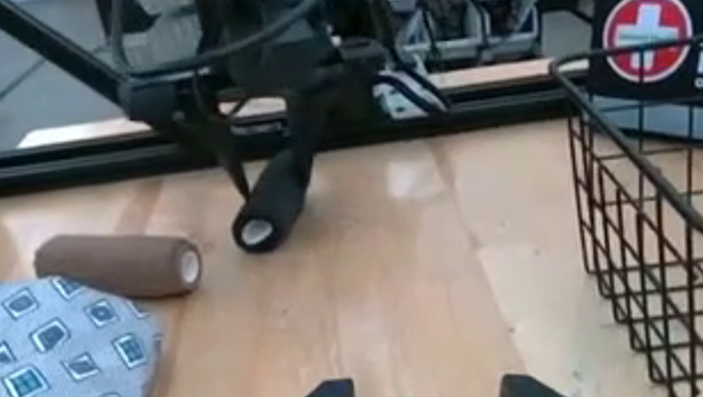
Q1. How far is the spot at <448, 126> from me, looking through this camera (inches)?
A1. 26.1in

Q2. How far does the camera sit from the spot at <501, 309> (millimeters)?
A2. 413mm

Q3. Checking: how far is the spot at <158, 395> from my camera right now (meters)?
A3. 0.382m

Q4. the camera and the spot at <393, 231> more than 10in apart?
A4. Yes

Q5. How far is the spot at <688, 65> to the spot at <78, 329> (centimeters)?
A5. 45.6cm

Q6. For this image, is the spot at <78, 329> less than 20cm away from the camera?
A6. No

